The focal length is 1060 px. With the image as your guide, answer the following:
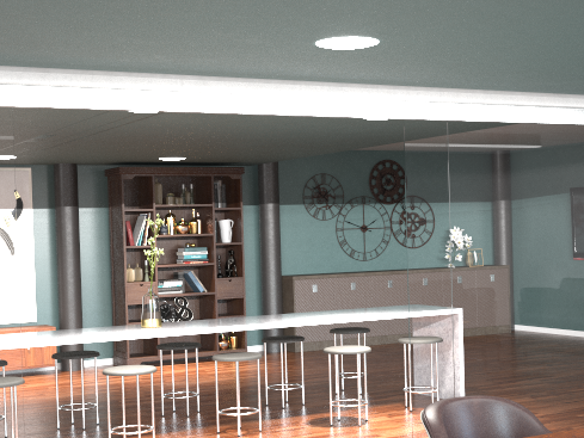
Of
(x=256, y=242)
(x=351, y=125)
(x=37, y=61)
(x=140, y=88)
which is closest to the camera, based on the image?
(x=37, y=61)

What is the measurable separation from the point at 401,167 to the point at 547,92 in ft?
21.9

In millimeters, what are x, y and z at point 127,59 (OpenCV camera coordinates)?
(-674, -655, 4397)

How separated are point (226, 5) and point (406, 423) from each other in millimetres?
4267

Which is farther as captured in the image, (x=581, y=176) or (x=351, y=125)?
(x=351, y=125)

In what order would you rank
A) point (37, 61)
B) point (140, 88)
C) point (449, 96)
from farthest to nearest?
point (449, 96) > point (140, 88) > point (37, 61)

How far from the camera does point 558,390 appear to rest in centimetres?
602

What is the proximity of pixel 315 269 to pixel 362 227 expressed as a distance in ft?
2.53

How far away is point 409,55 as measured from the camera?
176 inches

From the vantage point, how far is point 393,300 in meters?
12.0

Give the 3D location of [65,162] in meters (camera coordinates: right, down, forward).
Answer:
(-2.19, -0.54, 10.37)

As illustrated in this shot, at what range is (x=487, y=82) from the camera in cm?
539

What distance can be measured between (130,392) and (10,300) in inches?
173

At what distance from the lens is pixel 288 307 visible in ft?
37.7

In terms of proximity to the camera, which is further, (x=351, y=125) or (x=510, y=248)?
(x=351, y=125)

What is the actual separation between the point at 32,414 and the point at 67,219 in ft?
9.62

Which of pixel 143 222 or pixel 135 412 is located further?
pixel 143 222

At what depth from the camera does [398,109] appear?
5.53m

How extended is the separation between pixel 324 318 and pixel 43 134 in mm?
2337

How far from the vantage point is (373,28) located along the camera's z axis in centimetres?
385

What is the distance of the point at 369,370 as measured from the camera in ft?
31.9

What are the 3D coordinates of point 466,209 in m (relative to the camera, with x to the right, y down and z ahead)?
(0.95, -0.05, 5.74)

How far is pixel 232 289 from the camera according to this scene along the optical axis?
1094 cm
